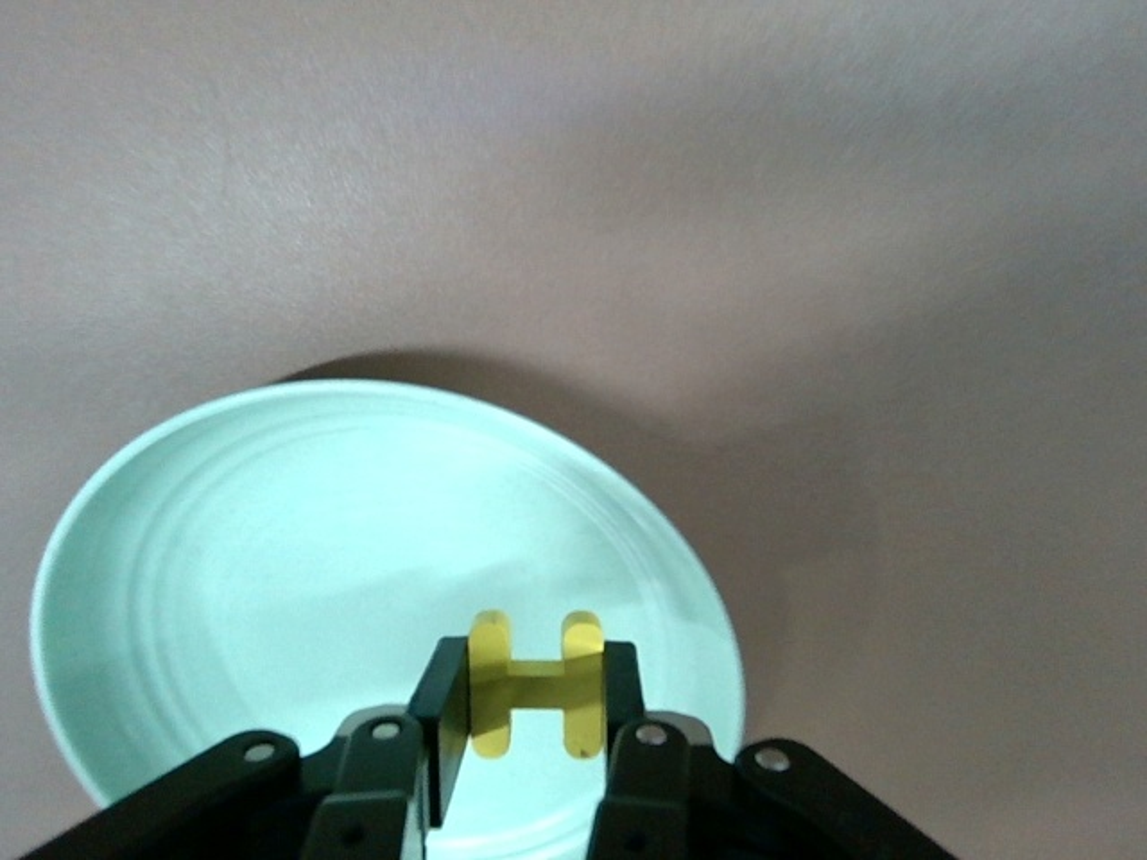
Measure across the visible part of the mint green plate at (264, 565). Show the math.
Physical span: about 17.6 cm
Edge pixels: (32, 606), (692, 555)
Apparent span = sqrt((692 - 32)^2 + (606 - 555)^2) = 662 px
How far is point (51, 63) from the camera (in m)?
0.164
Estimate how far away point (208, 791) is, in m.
0.099
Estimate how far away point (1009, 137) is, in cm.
16.6
